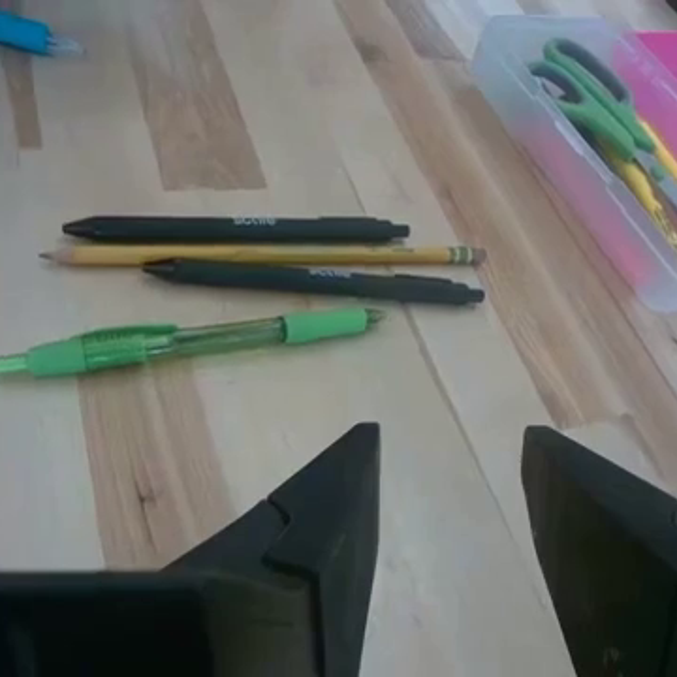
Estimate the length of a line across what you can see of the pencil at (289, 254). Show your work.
True size ≈ 19.1 cm
Opposite edges: (42, 254), (482, 254)
Apparent size = 482 - 42 = 440 px
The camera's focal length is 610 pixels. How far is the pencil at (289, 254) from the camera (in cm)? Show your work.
Depth = focal length · true size / apparent size = 610 · 19.1 / 440 = 26.5 cm
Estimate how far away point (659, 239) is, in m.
0.309
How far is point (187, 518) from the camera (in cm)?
19.2
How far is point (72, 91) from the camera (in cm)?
27.6
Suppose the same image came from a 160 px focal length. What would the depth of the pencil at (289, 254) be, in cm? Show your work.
Depth = focal length · true size / apparent size = 160 · 19.1 / 440 = 6.9 cm
